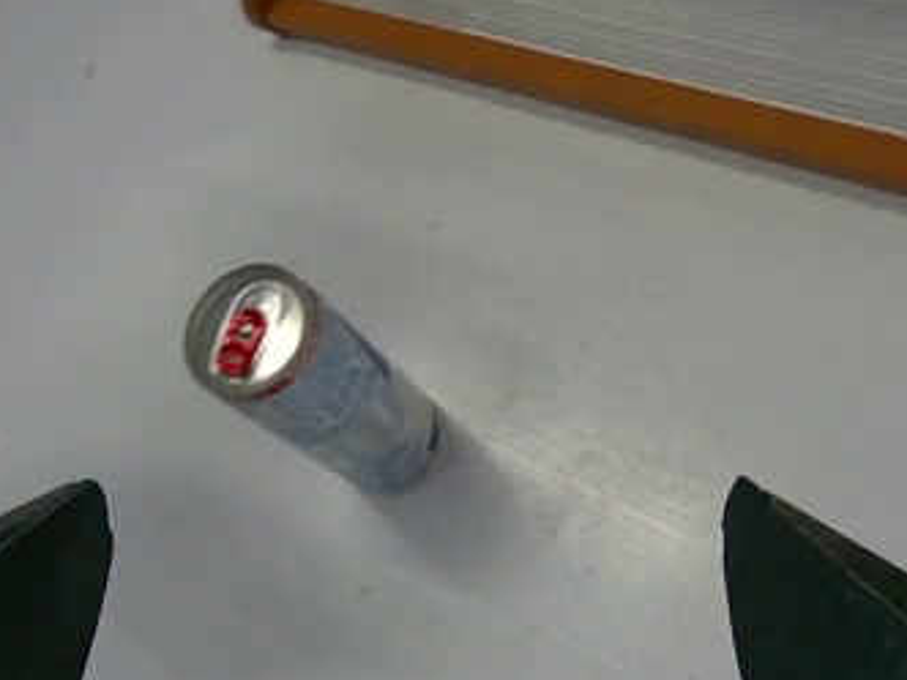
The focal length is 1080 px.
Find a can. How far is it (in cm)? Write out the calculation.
Position in the image: (271, 350)
Endpoints: (279, 433), (351, 329)
Span in the image = √((351 − 279)² + (433 − 329)²) = 126 px
Physical span ≈ 4.6 cm
Depth = focal length × physical span ÷ span in the image = 1080 × 4.6 ÷ 126 = 39.4 cm
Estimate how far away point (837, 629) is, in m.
0.10
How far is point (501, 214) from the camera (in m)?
0.52
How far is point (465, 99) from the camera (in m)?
0.55
